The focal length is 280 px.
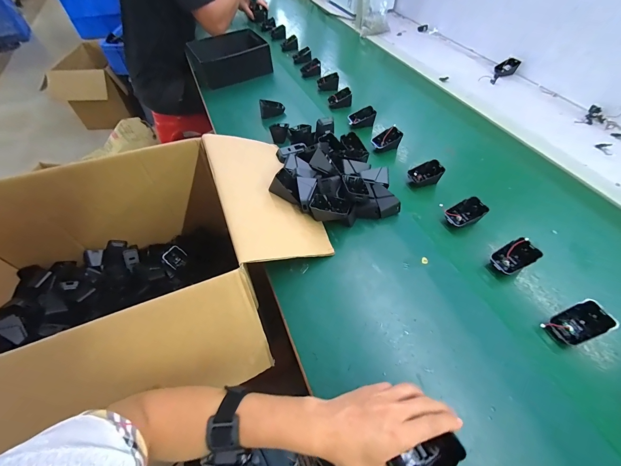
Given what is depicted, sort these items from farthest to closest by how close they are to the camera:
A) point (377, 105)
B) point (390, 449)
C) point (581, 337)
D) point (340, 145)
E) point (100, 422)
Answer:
1. point (377, 105)
2. point (340, 145)
3. point (581, 337)
4. point (390, 449)
5. point (100, 422)

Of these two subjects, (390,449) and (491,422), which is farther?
(491,422)

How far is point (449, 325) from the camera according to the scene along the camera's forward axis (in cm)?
41.5

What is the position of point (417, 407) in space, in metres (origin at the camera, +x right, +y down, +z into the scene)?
(0.119, 0.192, 0.305)

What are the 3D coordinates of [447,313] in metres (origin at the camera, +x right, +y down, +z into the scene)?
(0.210, 0.124, 0.426)

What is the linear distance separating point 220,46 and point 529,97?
1008 mm

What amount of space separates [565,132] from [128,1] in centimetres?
147.4

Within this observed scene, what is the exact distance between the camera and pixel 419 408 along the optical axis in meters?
0.30

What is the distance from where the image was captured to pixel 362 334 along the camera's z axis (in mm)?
421

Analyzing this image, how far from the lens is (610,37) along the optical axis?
29.49 inches

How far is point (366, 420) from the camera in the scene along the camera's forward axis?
0.29 meters

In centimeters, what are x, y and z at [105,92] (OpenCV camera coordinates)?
(-135.1, -92.8, 182.6)

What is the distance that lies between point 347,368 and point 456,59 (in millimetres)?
1110

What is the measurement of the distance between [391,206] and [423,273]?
0.443ft

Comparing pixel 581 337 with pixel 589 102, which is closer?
pixel 581 337

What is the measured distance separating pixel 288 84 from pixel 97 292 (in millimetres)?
808

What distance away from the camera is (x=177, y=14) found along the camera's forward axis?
3.477 feet

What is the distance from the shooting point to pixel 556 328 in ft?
1.34

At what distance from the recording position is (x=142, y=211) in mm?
680

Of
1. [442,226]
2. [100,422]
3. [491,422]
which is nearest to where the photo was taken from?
[100,422]

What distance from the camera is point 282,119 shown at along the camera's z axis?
785 millimetres

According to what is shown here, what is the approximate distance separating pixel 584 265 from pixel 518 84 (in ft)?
2.31

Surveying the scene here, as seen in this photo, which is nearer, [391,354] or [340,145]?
[391,354]
